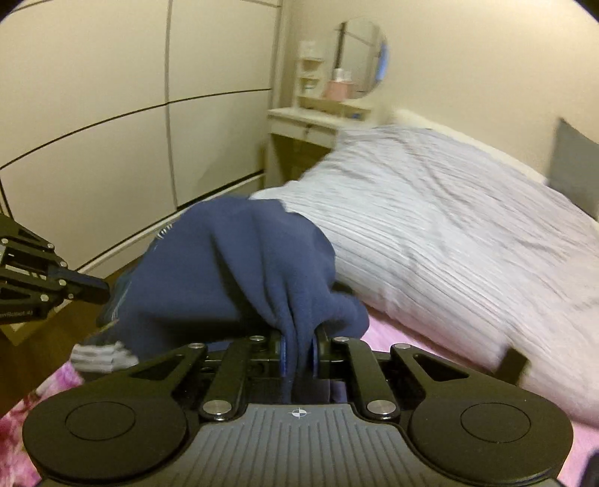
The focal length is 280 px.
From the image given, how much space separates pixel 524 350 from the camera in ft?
1.322

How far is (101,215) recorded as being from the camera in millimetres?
1278

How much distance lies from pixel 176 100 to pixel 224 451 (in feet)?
5.828

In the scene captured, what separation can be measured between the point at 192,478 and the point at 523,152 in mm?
1664

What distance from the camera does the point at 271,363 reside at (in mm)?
86

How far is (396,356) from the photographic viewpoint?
3.13 inches

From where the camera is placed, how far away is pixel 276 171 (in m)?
2.269

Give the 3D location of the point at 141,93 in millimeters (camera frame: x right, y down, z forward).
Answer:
(-833, -864, 1144)

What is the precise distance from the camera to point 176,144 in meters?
1.537

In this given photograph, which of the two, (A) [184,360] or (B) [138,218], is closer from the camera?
(A) [184,360]

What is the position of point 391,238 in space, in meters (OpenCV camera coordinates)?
(0.197, -0.033, 0.561)

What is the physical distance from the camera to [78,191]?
3.582 feet

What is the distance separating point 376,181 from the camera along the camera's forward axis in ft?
2.675

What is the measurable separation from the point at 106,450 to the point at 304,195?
0.708 meters

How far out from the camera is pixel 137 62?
3.329 feet

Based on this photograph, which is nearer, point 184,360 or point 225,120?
point 184,360

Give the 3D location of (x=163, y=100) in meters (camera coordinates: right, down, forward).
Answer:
(-0.765, -0.880, 1.286)

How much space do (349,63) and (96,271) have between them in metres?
2.008

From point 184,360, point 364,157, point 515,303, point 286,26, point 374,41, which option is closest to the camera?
point 184,360

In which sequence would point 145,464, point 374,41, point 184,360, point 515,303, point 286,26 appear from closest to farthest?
point 145,464 → point 184,360 → point 515,303 → point 374,41 → point 286,26

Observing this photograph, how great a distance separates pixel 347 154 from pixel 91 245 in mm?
1443

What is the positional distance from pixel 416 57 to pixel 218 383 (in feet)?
5.607

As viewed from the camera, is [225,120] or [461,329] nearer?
[461,329]
